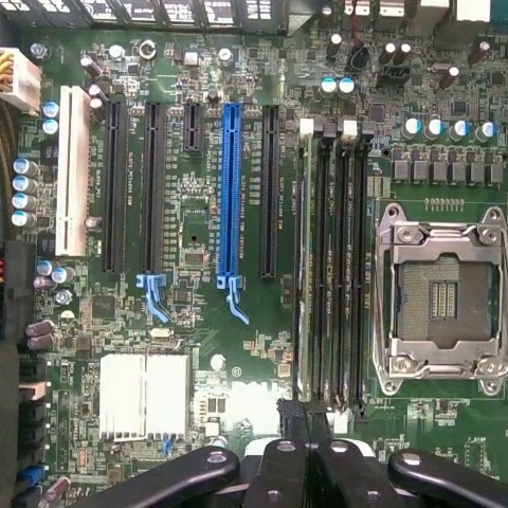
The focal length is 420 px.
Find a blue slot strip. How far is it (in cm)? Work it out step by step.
Pixel: (231, 191)
Edges: (226, 103), (233, 314)
Apparent size = sqrt((233 - 226)^2 + (314 - 103)^2) = 211 px
Real size: about 11.0 cm
Distance = focal length * real size / apparent size = 420 * 11.0 / 211 = 21.9 cm
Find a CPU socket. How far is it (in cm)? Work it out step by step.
Pixel: (447, 323)
Edges: (447, 379), (449, 223)
Apparent size = sqrt((449 - 447)^2 + (379 - 223)^2) = 156 px
Real size: about 8.4 cm
Distance = focal length * real size / apparent size = 420 * 8.4 / 156 = 22.6 cm
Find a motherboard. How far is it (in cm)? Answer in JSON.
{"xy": [291, 272], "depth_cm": 22.6}
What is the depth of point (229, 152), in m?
0.22
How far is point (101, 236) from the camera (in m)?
0.22
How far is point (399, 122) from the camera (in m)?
0.23
